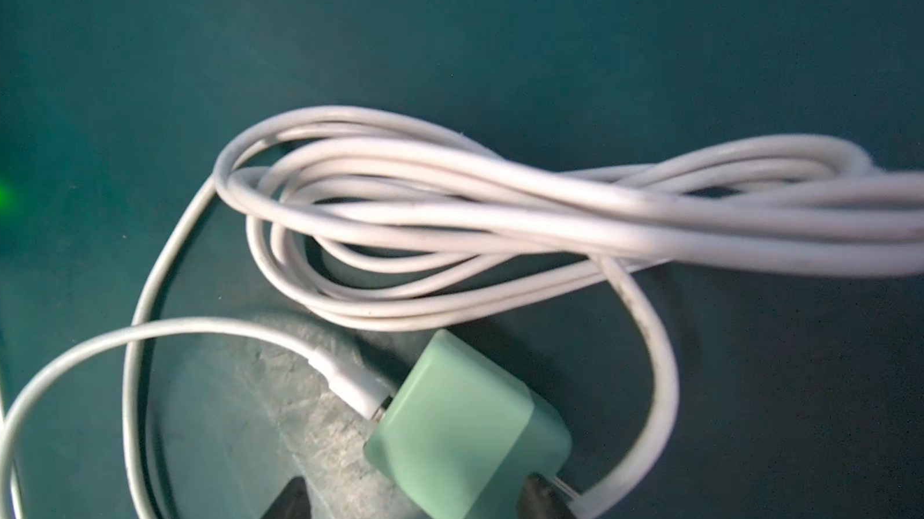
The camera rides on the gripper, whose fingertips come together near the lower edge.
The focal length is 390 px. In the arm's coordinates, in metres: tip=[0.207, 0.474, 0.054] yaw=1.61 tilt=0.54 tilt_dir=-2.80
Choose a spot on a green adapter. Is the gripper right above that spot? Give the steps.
Green adapter: at (459, 436)
Going straight down, the gripper lands at: (434, 485)
Gap right in the image: about 0.008 m
Gap up in the image: about 0.013 m
Image right, in the arm's axes = (cos(yaw), sin(yaw)) = (cos(1.61), sin(1.61)) = (-0.039, 0.999)
Image up, in the arm's axes = (-sin(yaw), cos(yaw)) = (-0.999, -0.039)
Move = gap right * image right + gap up * image up = 0.008 * (-0.039, 0.999) + 0.013 * (-0.999, -0.039) = (-0.013, 0.007) m
Target = tip + move = (0.207, 0.474) + (-0.013, 0.007) = (0.194, 0.481) m
Distance to move = sqrt((-0.013)^2 + 0.007^2) = 0.015 m
Lined up (within 0.02 m)? 0.015 < 0.02, so yes
